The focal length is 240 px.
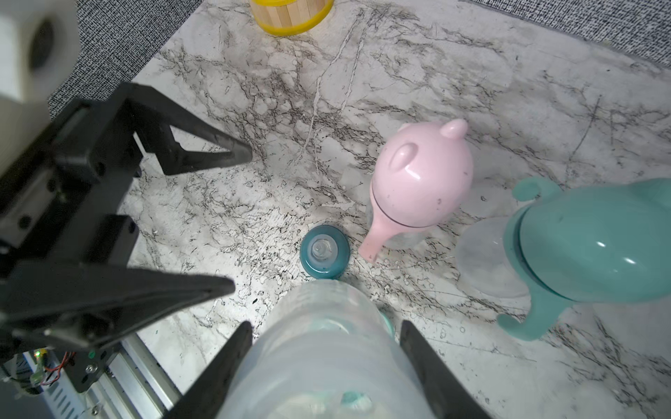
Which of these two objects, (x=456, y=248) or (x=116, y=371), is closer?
(x=456, y=248)

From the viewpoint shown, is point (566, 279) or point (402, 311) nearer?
point (566, 279)

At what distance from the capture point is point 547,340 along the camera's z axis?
26.0 cm

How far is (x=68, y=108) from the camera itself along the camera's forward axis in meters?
0.135

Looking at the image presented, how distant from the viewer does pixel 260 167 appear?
1.238 ft

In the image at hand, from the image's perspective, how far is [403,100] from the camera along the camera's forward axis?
37.2 centimetres

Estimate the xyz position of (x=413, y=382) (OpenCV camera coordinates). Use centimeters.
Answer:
(2.5, 4.9, 6.9)

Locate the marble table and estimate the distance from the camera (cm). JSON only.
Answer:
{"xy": [472, 72], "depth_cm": 36.7}

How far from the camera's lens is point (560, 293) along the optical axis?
155mm

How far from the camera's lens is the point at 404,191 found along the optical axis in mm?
154

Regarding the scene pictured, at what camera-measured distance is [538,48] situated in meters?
0.362

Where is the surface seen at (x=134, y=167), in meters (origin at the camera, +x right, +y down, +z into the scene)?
(-0.135, -0.024, 0.165)

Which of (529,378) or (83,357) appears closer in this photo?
(529,378)

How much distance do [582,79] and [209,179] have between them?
578 mm

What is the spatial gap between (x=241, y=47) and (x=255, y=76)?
80 millimetres

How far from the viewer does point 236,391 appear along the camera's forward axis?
67 millimetres

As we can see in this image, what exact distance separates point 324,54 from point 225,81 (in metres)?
0.189

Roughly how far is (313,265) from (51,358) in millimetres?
404

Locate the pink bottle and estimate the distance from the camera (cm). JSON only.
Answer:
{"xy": [421, 181], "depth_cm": 14.6}

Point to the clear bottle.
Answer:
(322, 366)
